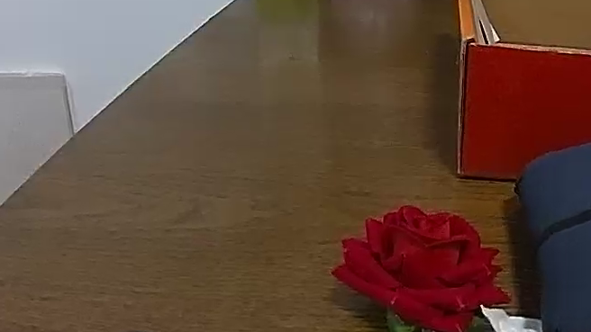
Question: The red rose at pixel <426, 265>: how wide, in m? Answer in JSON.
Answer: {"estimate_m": 0.054}

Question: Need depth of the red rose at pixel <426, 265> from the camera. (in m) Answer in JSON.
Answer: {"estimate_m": 0.234}

